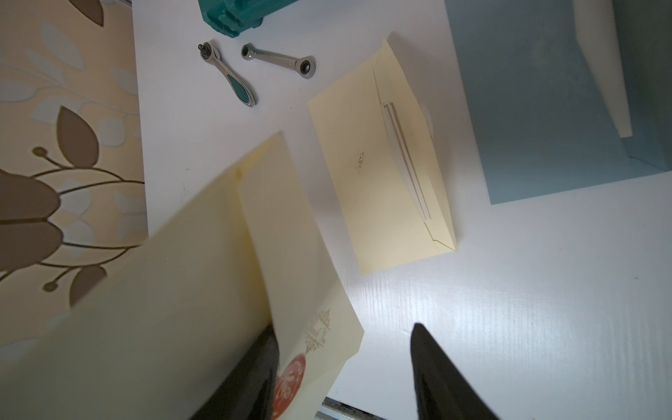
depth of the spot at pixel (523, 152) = 209 mm.
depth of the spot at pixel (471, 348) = 235 mm.
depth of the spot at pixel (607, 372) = 190 mm.
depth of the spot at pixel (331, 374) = 145 mm.
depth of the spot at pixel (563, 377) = 203 mm.
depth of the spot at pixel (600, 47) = 185 mm.
